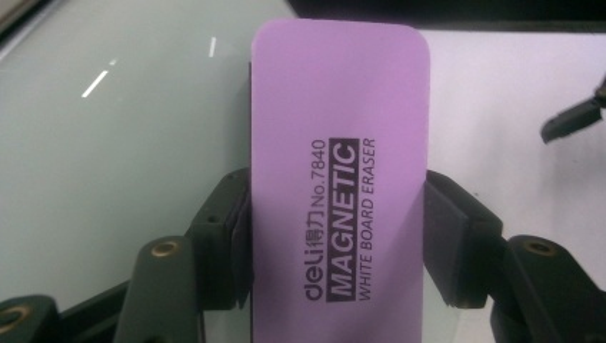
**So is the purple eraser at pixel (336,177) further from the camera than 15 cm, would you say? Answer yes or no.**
No.

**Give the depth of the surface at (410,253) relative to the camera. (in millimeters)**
That's 89 mm.

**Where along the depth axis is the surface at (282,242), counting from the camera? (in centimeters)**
Close to 8.5 cm.

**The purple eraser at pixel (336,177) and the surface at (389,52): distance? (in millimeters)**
Close to 38 mm.

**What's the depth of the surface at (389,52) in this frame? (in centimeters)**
About 8.6 cm from the camera.

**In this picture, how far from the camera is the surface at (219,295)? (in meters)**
Looks like 0.073 m.

